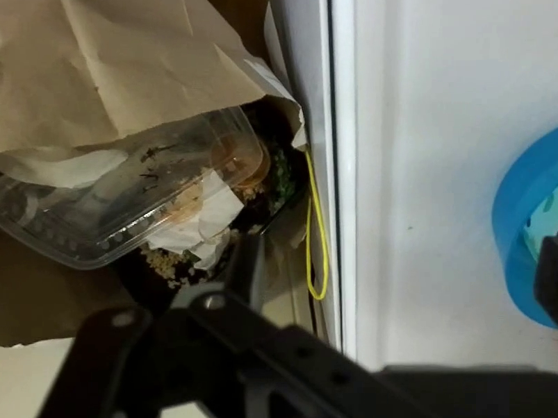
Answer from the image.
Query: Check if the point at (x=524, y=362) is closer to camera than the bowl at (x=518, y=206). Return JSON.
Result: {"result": false}
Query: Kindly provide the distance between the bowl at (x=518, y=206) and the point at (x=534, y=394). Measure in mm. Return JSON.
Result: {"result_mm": 172}
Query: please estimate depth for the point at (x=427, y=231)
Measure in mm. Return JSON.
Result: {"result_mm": 286}
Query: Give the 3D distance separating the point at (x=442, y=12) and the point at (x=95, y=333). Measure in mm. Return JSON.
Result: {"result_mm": 194}
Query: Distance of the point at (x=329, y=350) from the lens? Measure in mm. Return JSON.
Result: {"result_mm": 92}
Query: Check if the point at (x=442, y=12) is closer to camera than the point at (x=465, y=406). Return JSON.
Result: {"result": false}
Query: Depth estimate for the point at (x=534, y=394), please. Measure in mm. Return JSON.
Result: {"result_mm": 88}
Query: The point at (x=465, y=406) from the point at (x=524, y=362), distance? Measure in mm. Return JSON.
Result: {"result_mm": 318}
